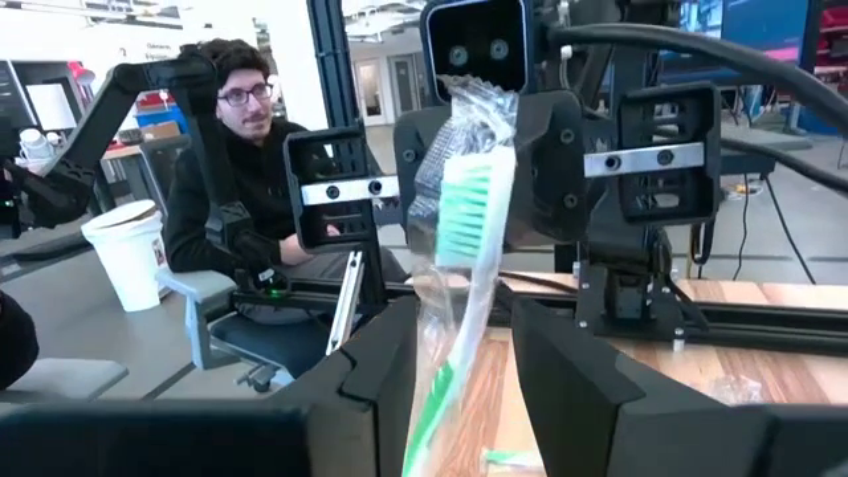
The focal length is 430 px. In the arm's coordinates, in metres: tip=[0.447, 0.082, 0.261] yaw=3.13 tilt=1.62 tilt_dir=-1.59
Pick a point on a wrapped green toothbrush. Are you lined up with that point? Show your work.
Wrapped green toothbrush: at (467, 239)
Where the gripper would land if lowered vertically: (465, 312)
Offset right in the image ≈ 0.003 m
Offset up in the image ≈ 0.003 m
Image right, in the arm's axes = (cos(yaw), sin(yaw)) = (cos(3.13), sin(3.13)) = (-1.000, 0.012)
Image up, in the arm's axes = (-sin(yaw), cos(yaw)) = (-0.012, -1.000)
Move = offset right * image right + offset up * image up = 0.003 * (-1.000, 0.012) + 0.003 * (-0.012, -1.000) = (-0.003, -0.003) m
Goal = tip + move = (0.447, 0.082) + (-0.003, -0.003) = (0.444, 0.079) m
Distance to move = sqrt((-0.003)^2 + (-0.003)^2) = 0.004 m
Lined up (within 0.02 m)? 0.004 < 0.02, so yes
